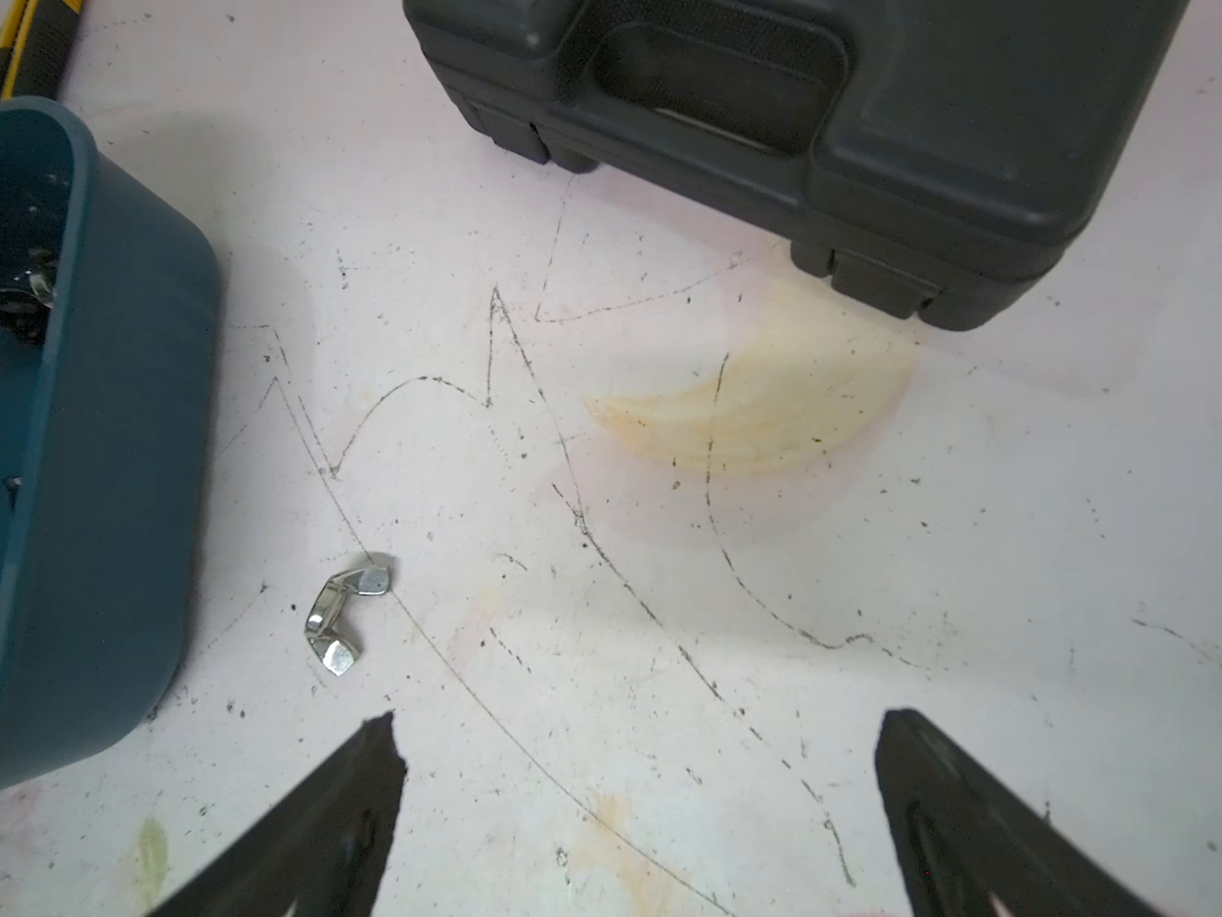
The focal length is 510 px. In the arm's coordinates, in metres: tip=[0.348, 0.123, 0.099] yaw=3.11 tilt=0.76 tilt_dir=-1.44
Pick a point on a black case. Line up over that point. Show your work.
Black case: at (911, 135)
Where the gripper would land: (677, 680)
Error right in the picture ≈ 0.069 m
Error up in the picture ≈ 0.131 m
Picture right, in the arm's axes = (cos(yaw), sin(yaw)) = (cos(3.11), sin(3.11)) = (-1.000, 0.032)
Picture up, in the arm's axes = (-sin(yaw), cos(yaw)) = (-0.032, -1.000)
Move = error right · picture right + error up · picture up = 0.069 · (-1.000, 0.032) + 0.131 · (-0.032, -1.000) = (-0.073, -0.129) m
New position = tip + move = (0.348, 0.123) + (-0.073, -0.129) = (0.275, -0.006) m
Distance to move = √((-0.073)² + (-0.129)²) = 0.148 m
Lined up before moving (within 0.02 m)? 0.148 ≥ 0.02, so no
